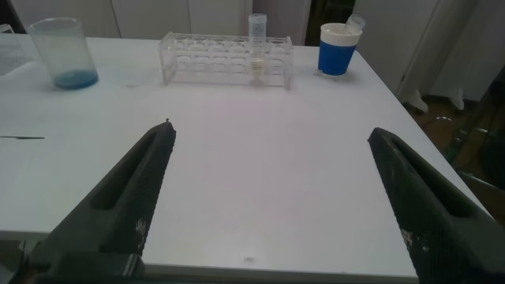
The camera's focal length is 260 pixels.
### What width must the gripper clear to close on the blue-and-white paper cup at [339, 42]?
about 7 cm

